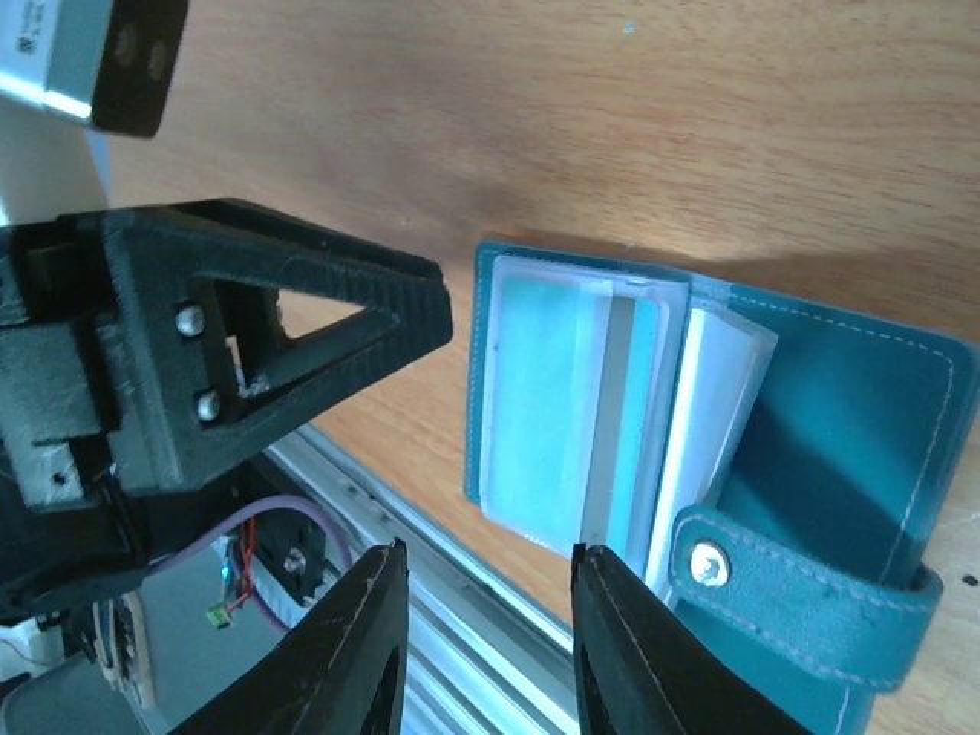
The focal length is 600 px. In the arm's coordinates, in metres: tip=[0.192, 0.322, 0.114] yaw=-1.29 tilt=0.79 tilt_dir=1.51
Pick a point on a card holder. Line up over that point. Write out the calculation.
Card holder: pixel (818, 524)
Spot straight below the gripper: (702, 453)
Gap right in the picture ≈ 0.030 m
Gap up in the picture ≈ -0.004 m
Picture right, in the arm's axes = (cos(yaw), sin(yaw)) = (cos(-1.29), sin(-1.29)) = (0.277, -0.961)
Picture up, in the arm's axes = (-sin(yaw), cos(yaw)) = (0.961, 0.277)
Move = gap right × picture right + gap up × picture up = 0.030 × (0.277, -0.961) + (-0.004) × (0.961, 0.277) = (0.004, -0.030) m
Target = tip + move = (0.192, 0.322) + (0.004, -0.030) = (0.196, 0.292) m
Length of the move = √(0.004² + (-0.030)²) = 0.030 m
Already lined up (within 0.02 m)? 0.030 ≥ 0.02, so no
